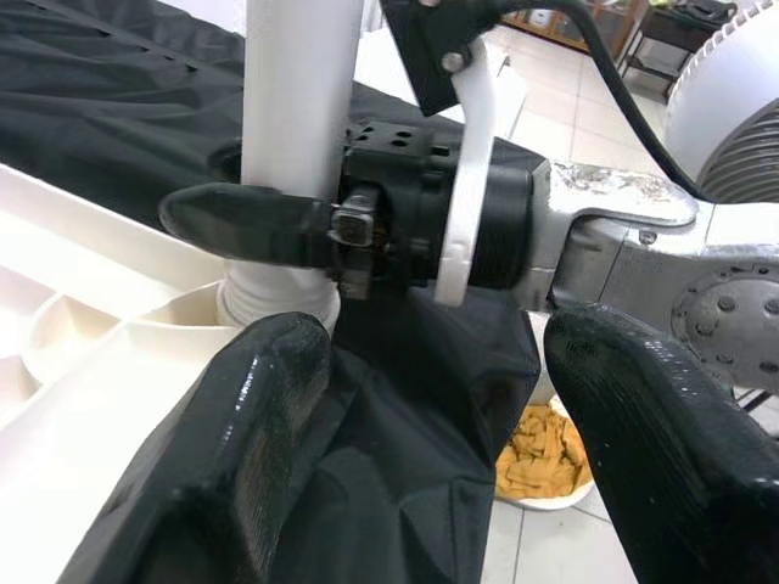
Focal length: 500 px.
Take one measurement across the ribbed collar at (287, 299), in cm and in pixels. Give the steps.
Physical size ≈ 5.1 cm
Edges: (217, 291), (340, 305)
Apparent size = √((340 - 217)² + (305 - 291)²) = 124 px
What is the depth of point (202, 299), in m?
0.200
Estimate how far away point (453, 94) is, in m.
0.155
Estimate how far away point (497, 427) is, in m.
0.228
